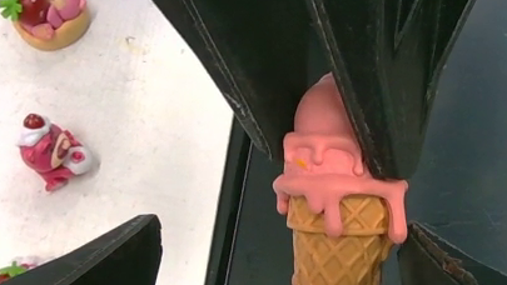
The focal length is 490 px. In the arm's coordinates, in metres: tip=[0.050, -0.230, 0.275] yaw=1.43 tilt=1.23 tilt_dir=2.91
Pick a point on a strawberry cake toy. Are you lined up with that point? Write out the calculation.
Strawberry cake toy: at (50, 15)
Where the gripper would land if lowered vertically: (277, 230)
Gap right in the image ~ -0.152 m
Gap up in the image ~ 0.221 m
Image right, in the arm's axes = (cos(yaw), sin(yaw)) = (cos(1.43), sin(1.43)) = (0.140, 0.990)
Image up, in the arm's axes = (-sin(yaw), cos(yaw)) = (-0.990, 0.140)
Move = gap right * image right + gap up * image up = -0.152 * (0.140, 0.990) + 0.221 * (-0.990, 0.140) = (-0.240, -0.120) m
Target = tip + move = (0.050, -0.230) + (-0.240, -0.120) = (-0.190, -0.350) m
Distance to move = sqrt((-0.240)**2 + (-0.120)**2) = 0.268 m
Lined up (within 0.02 m)? 0.268 >= 0.02, so no
